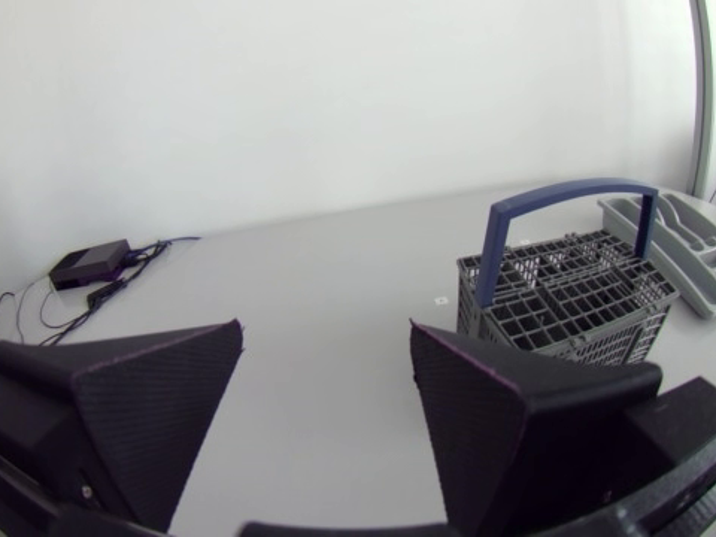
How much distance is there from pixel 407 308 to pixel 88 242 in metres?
0.89

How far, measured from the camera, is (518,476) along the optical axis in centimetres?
3.7

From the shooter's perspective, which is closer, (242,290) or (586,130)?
(242,290)

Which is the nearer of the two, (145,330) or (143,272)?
(145,330)

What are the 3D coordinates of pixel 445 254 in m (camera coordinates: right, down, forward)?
(0.153, -0.024, 0.581)

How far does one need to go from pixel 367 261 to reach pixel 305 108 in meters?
0.36

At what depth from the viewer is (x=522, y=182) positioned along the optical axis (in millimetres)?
816

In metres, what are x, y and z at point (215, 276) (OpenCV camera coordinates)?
(-0.274, 0.019, 0.613)

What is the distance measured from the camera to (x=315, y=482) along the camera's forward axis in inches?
10.71

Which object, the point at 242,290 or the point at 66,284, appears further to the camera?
the point at 66,284

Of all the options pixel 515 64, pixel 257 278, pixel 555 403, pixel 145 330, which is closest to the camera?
pixel 555 403

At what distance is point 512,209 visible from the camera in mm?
234

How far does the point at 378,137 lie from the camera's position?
0.72 m

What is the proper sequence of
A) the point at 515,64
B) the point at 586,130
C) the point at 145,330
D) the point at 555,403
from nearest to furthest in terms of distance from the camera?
1. the point at 555,403
2. the point at 145,330
3. the point at 515,64
4. the point at 586,130

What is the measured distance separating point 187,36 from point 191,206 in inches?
16.12

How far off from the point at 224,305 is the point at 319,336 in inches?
7.57

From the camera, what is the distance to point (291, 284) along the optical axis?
564 mm

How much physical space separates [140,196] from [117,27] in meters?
0.44

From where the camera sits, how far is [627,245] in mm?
307

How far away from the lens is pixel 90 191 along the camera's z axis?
675mm

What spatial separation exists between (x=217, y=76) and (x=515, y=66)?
0.70 m

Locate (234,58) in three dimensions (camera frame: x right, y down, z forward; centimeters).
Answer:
(-26.1, -44.2, 58.4)

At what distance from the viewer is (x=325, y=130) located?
697 mm
